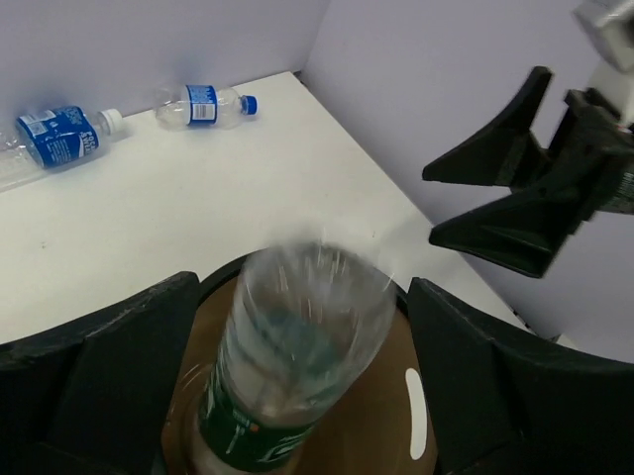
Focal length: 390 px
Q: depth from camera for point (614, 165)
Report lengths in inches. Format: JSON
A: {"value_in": 9}
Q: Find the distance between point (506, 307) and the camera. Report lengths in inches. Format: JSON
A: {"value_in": 27}
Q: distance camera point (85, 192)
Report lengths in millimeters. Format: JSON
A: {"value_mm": 499}
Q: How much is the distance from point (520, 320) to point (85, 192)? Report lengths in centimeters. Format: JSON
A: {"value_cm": 73}
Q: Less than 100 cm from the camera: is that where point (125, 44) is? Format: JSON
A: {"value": true}
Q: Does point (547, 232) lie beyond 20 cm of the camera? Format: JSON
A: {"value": true}
